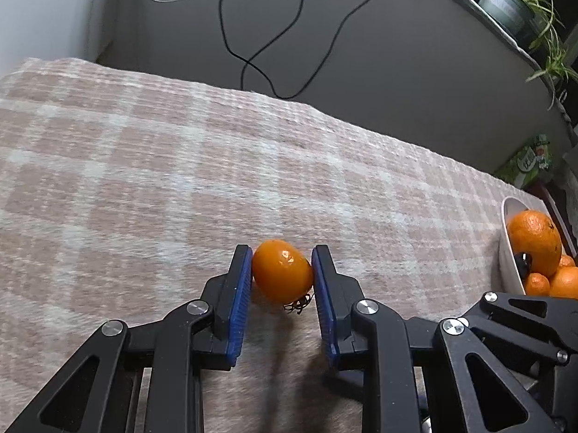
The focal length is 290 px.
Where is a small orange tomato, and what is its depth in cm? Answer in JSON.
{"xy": [283, 274], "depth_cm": 10.9}
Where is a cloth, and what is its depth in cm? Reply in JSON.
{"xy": [95, 192], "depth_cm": 11.8}
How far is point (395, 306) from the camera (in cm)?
14.6
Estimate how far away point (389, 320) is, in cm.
7.1
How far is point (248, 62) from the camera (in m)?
0.452
